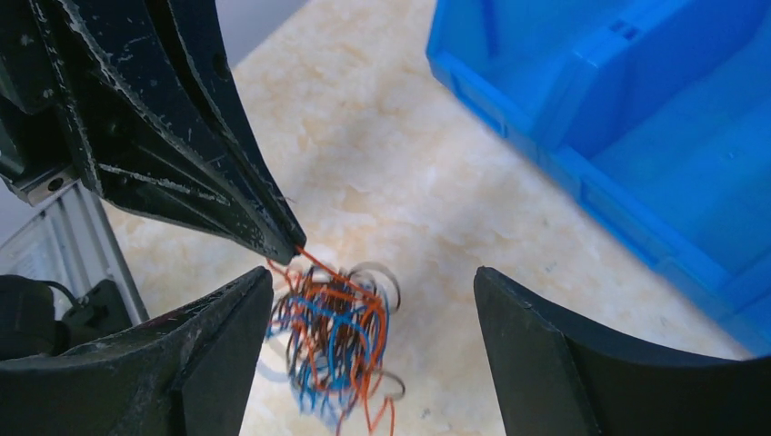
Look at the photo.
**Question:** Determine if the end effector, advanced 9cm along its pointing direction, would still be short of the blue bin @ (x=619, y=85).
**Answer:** Yes

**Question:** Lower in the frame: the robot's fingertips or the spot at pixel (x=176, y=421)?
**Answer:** The spot at pixel (x=176, y=421)

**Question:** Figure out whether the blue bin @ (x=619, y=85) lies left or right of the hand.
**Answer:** Right

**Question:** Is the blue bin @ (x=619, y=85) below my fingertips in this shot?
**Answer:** No

